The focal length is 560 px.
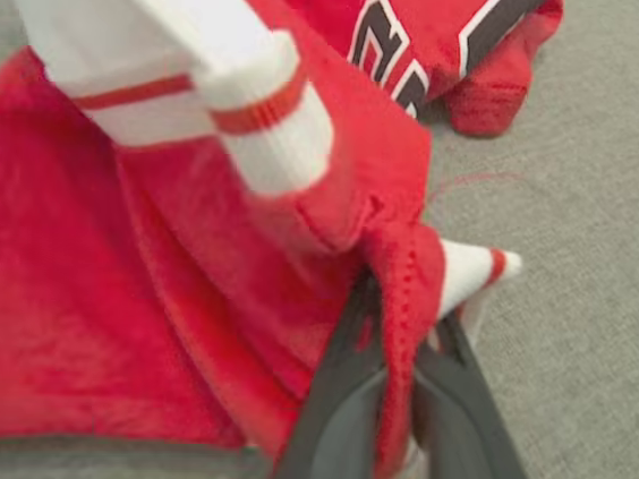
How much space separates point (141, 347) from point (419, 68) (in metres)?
0.109

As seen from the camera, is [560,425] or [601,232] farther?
[601,232]

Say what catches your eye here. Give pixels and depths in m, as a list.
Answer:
- cloth (110, 317): 0.122 m

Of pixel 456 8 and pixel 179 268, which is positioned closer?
pixel 179 268

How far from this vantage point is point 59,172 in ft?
0.422

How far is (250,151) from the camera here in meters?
0.078

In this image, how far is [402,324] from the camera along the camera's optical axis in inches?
3.13

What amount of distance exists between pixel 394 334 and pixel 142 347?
0.065m

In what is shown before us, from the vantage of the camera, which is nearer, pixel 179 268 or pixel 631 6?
pixel 179 268

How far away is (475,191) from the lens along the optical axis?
174 millimetres

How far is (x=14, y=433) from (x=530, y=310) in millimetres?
125

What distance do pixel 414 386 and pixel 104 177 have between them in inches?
3.43

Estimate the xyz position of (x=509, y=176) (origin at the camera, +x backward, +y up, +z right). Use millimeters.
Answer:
(-181, 22, 64)

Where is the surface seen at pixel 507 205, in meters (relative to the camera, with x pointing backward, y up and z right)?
(-0.172, 0.011, 0.060)

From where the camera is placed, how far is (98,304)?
123 millimetres

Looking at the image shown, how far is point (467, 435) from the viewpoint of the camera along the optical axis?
6.7 centimetres

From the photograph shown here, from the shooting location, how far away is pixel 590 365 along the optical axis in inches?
5.60

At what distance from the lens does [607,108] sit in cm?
21.7
